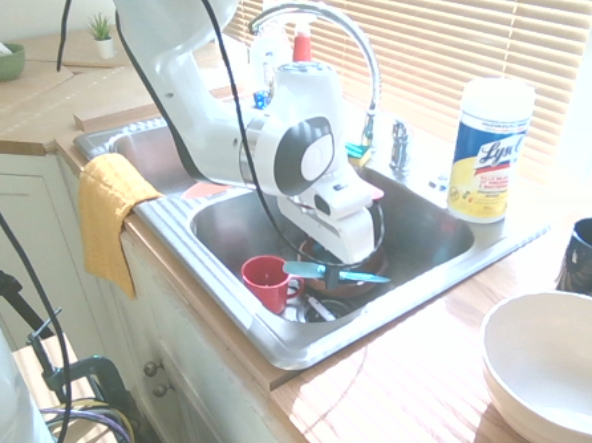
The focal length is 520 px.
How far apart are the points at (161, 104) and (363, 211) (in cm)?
28.1
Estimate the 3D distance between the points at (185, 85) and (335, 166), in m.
0.214
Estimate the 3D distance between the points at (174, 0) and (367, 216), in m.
0.368
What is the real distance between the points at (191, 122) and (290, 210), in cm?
25.1
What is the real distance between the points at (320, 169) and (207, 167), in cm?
13.4
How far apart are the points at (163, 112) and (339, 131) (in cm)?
21.3
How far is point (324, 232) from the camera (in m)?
0.740
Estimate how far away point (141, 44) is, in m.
0.464
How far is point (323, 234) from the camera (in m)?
0.745
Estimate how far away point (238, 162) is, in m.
0.591
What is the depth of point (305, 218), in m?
0.772
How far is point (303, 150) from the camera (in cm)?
57.3
